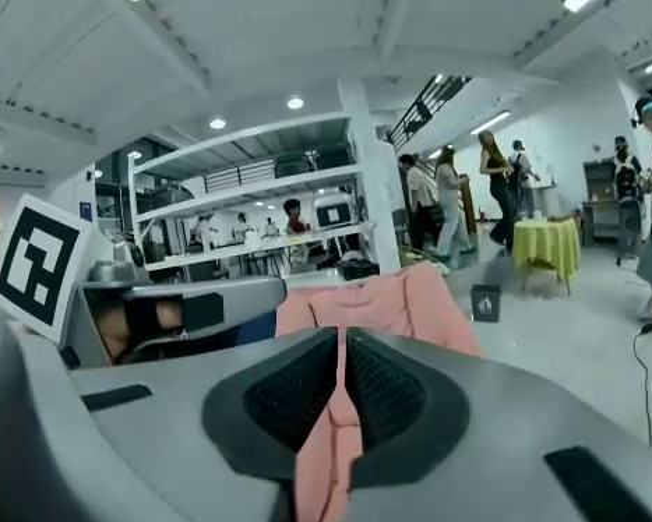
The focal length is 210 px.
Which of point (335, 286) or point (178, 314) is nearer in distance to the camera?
point (178, 314)

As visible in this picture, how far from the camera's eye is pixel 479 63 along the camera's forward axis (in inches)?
57.95

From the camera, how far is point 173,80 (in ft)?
4.860

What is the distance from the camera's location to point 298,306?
2.582 ft

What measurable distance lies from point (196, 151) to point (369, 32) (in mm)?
1950

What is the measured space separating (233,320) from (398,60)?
2.687 meters

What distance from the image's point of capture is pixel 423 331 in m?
0.684

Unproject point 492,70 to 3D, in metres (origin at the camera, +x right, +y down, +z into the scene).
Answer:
(2.048, -2.299, 1.486)

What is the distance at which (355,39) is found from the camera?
138.4 centimetres

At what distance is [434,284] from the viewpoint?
70.0cm

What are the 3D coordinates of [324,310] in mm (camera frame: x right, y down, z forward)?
(-6, 185, 789)

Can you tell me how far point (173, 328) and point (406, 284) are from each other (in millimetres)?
788

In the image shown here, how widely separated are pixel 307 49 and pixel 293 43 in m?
0.166

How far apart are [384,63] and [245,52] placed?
1.438 metres

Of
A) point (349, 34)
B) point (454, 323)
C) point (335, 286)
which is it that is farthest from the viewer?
point (349, 34)

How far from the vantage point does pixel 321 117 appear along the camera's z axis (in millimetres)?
1268

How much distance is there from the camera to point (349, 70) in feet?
5.267

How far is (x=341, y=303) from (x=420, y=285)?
304 mm

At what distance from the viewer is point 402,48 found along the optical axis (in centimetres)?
148.7

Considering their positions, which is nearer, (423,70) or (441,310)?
(441,310)

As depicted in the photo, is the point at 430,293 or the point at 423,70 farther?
the point at 423,70

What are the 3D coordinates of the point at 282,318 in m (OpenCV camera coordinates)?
(-0.153, 0.206, 0.743)

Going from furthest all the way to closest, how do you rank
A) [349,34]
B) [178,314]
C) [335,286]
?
[349,34]
[335,286]
[178,314]
